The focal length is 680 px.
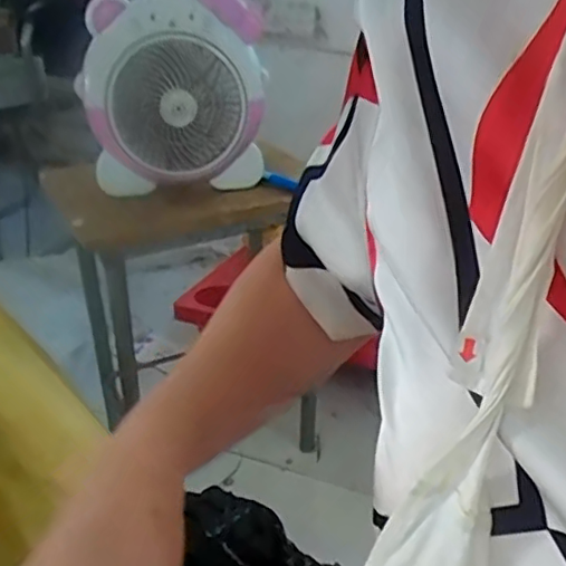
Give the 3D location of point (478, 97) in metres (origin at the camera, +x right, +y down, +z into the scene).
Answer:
(0.061, -0.058, 0.212)

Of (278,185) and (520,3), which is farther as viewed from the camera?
(278,185)

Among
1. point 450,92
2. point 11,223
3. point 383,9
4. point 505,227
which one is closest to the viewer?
point 505,227

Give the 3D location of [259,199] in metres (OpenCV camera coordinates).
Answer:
(-0.034, -0.123, 0.995)

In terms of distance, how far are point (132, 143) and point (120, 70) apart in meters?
0.099

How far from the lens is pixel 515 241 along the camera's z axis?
20.2 centimetres

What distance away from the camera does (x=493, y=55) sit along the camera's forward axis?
20.9 cm

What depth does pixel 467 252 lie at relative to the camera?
0.755 ft

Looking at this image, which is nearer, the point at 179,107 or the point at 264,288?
the point at 264,288

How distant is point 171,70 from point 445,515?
806mm

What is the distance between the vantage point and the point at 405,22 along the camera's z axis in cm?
23.6

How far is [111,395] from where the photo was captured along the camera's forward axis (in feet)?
4.101

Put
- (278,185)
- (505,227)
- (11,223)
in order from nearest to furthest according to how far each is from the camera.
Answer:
(505,227) < (278,185) < (11,223)

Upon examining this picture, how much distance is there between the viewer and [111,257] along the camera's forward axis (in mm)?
907

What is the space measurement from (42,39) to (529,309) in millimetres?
2010

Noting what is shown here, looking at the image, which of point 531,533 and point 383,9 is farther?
point 383,9

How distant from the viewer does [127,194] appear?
0.947 m

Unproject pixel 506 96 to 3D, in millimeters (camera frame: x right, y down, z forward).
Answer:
(69, -57, 207)

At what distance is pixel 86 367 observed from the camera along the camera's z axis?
4.885 ft

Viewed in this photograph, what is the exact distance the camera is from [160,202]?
3.199ft

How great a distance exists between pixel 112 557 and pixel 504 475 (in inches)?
6.98

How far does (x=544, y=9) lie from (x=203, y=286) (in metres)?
1.393

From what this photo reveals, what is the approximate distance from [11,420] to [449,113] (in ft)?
2.141
